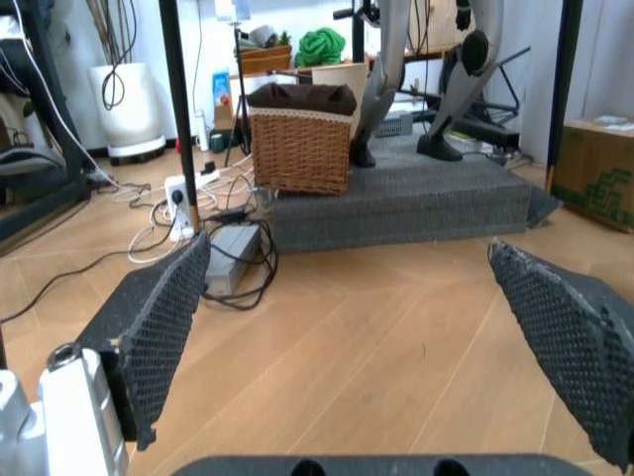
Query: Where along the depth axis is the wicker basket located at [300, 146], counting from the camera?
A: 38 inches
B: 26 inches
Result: A
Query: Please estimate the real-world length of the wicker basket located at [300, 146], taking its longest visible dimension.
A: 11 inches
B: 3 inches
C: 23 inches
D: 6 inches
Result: A
